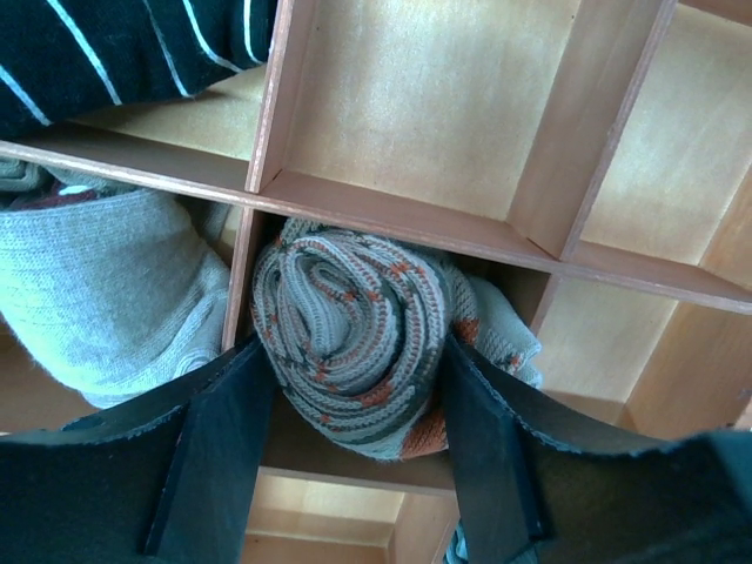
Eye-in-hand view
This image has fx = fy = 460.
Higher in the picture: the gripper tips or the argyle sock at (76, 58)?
The argyle sock at (76, 58).
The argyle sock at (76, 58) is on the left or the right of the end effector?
Left.
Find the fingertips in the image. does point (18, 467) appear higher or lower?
Lower.
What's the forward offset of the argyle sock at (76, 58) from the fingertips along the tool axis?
2.0 centimeters.
